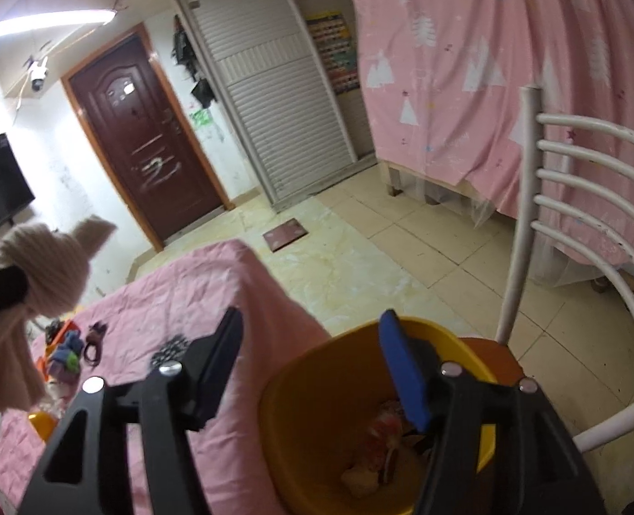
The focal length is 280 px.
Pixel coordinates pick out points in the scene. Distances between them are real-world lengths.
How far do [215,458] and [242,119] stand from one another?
1952 millimetres

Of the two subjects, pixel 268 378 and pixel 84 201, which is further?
pixel 84 201

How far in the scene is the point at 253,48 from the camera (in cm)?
147.6

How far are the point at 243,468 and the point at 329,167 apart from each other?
2.18 metres

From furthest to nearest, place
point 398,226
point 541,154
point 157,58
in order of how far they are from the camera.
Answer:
point 157,58 → point 398,226 → point 541,154

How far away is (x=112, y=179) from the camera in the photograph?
1.97 metres

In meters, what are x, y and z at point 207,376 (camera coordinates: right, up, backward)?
(-0.033, -0.037, -0.076)

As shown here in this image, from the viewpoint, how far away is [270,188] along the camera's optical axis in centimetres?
203.2

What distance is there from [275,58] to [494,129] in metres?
1.51

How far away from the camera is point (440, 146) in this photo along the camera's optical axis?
1.13 meters

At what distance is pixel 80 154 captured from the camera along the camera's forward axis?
1.73 metres

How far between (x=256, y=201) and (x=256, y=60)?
127.4 cm

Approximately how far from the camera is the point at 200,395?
6.9 centimetres

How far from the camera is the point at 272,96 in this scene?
1700mm

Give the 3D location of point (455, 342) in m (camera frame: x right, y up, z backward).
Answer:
(0.148, -0.091, -0.263)

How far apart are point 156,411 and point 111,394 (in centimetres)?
2.2

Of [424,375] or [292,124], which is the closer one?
[424,375]

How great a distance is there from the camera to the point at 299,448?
0.28 meters

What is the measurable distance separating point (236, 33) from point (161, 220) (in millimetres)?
1825

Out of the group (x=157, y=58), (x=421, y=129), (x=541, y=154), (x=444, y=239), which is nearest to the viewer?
(x=541, y=154)

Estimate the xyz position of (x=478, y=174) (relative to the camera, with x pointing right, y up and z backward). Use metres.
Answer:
(0.681, 0.341, -0.995)

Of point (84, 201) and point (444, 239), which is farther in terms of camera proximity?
point (84, 201)

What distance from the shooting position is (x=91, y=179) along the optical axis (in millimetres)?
1879
